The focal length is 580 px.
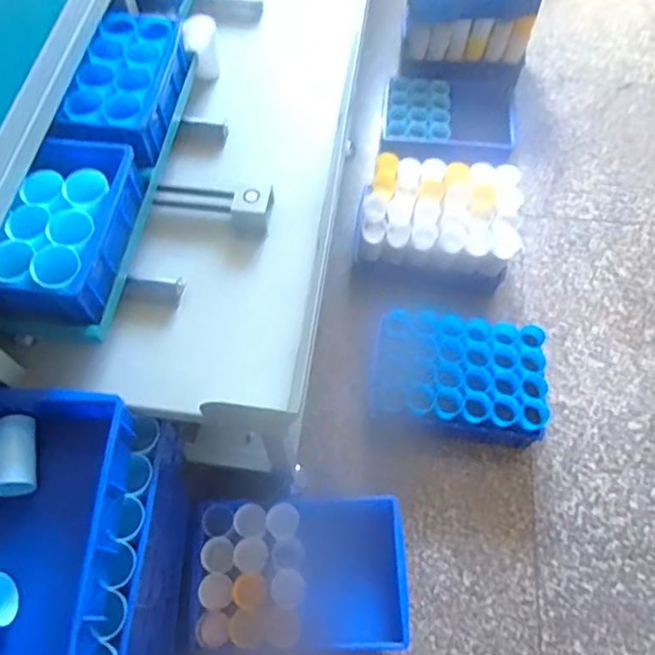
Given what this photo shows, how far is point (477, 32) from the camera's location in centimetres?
173.5

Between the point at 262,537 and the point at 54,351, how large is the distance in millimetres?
546

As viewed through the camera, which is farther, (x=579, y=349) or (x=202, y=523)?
(x=579, y=349)

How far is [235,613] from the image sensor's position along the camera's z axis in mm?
1120

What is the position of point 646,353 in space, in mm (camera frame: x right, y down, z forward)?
(830, 67, 1502)

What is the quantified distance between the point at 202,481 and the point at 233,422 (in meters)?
0.268

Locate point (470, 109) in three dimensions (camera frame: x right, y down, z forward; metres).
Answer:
(0.428, -0.653, 1.728)

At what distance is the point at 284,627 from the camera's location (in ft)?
3.744

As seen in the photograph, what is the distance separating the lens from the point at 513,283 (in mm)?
1607

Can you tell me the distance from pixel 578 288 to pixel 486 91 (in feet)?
2.184

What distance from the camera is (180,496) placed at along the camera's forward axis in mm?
1057

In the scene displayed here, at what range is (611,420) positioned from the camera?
4.685 feet

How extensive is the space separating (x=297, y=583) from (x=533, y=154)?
4.461 feet

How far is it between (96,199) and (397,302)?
2.668 ft

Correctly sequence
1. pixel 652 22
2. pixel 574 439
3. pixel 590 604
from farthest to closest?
pixel 652 22, pixel 574 439, pixel 590 604

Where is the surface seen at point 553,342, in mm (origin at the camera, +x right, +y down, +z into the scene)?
(596, 39, 1525)

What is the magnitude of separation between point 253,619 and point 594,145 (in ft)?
5.298

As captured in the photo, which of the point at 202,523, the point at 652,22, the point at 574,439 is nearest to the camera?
the point at 202,523

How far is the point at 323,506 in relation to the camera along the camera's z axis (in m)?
1.183

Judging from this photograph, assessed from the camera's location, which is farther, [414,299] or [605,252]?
[605,252]

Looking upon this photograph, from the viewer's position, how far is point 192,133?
1067 millimetres

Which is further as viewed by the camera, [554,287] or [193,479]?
[554,287]

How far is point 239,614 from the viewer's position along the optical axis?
112.2 cm
